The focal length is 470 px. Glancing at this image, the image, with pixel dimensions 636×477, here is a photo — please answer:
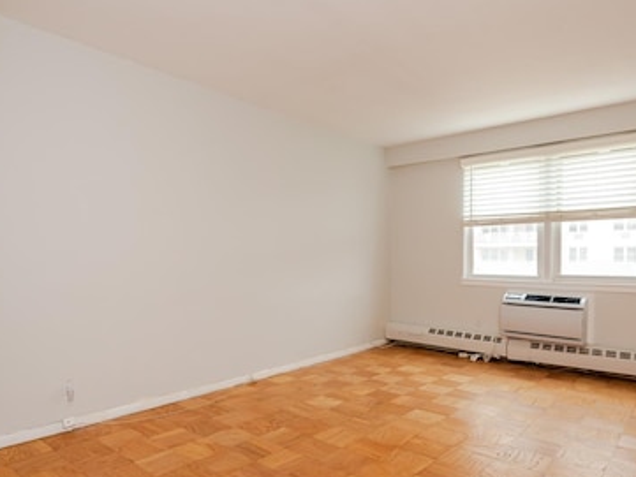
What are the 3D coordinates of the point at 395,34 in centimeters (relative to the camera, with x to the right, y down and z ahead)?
(49, -132, 314)

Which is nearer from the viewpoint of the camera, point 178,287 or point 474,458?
point 474,458

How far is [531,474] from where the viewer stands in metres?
2.54

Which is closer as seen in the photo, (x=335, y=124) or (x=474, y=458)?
(x=474, y=458)

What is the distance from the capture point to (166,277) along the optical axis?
3585 mm

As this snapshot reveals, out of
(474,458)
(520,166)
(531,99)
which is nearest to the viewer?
(474,458)

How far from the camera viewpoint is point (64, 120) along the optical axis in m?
3.00

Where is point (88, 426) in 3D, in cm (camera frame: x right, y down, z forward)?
(-156, 128, 299)

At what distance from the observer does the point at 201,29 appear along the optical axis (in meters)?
2.98

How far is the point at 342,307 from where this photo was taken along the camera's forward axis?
5.49m

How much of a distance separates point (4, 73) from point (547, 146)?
4.86m

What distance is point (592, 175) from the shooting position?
16.1 feet

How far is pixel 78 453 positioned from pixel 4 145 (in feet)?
6.22

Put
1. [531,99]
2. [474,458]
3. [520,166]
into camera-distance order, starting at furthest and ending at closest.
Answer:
[520,166]
[531,99]
[474,458]

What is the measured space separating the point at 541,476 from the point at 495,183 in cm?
364

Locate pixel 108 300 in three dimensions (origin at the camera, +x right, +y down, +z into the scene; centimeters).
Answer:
(-150, 44, 320)

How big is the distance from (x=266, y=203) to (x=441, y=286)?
2554mm

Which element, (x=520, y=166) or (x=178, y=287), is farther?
(x=520, y=166)

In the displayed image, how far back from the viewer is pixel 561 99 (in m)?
4.46

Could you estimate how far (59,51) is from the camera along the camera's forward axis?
3.00 metres

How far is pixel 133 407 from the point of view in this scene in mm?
3277

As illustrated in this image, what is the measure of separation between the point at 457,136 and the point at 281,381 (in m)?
3.49

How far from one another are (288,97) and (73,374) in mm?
2879
